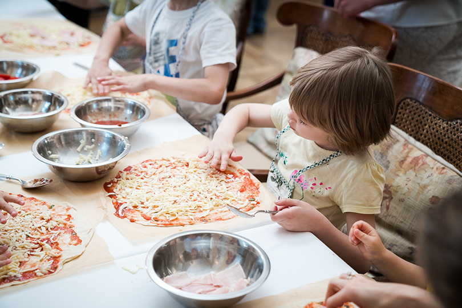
farther from lens, the unbaked pizza at pixel (181, 192) or the floral patterned cushion at pixel (283, 92): the floral patterned cushion
depth to the parchment paper at pixel (162, 232): 37.1 inches
the large metal bowl at pixel (75, 146) distance to camera: 44.2 inches
camera-to-surface at (203, 216) distance: 38.6 inches
the child with blonde bob hair at pixel (322, 146) distance from viewpoint: 43.4 inches
the surface at (363, 196) depth from viewpoint: 40.3 inches
depth reading for the surface at (347, 175): 41.3 inches
the child with blonde bob hair at pixel (322, 146)–the floral patterned cushion at pixel (283, 92) distance: 22.0 inches
